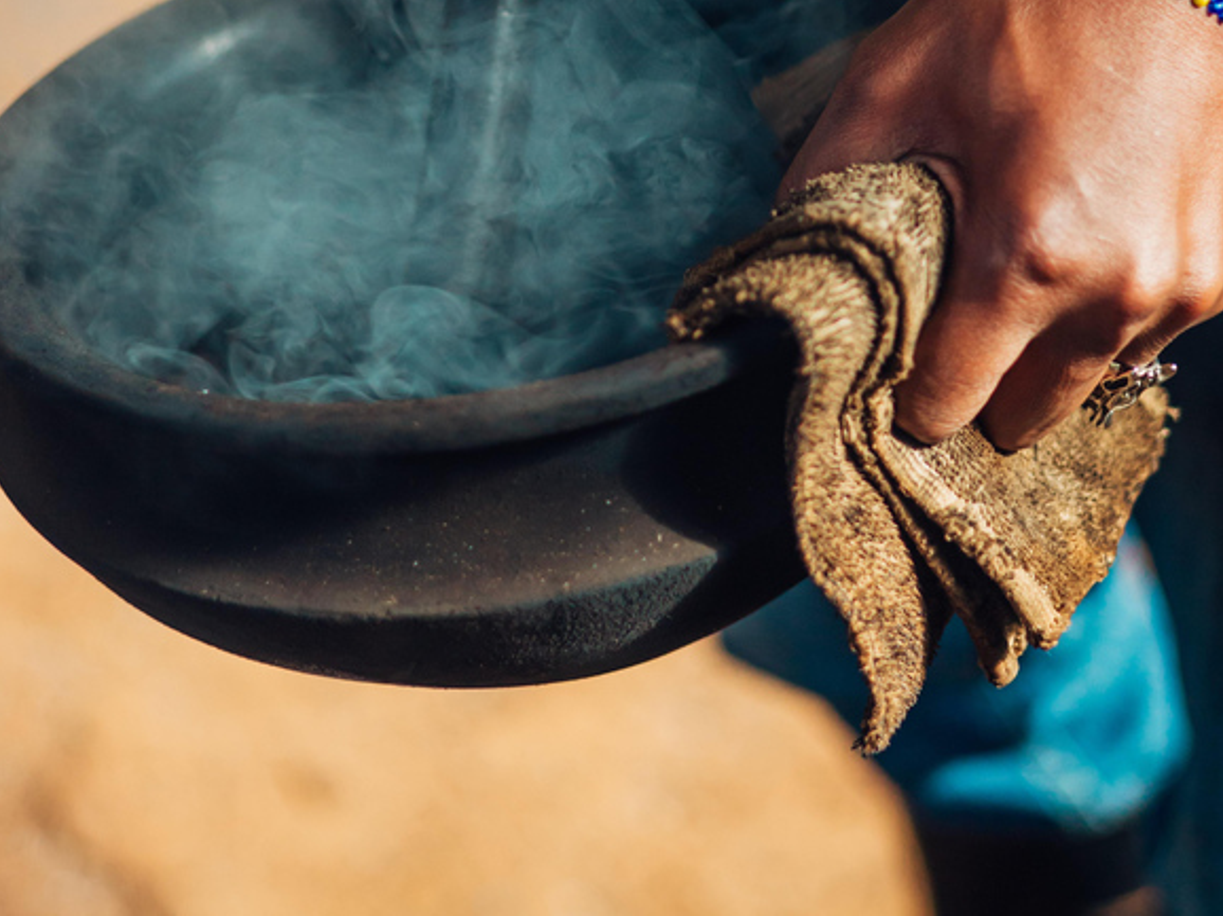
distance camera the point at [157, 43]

roughly 0.476m

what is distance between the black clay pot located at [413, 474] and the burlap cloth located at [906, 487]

roughly 0.101m

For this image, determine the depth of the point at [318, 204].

roughly 0.526m

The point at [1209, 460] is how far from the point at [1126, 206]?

roughly 0.208m

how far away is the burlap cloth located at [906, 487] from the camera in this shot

roughly 0.375m

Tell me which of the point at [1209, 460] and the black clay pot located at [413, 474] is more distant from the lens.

the point at [1209, 460]

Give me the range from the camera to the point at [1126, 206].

roughly 0.360m

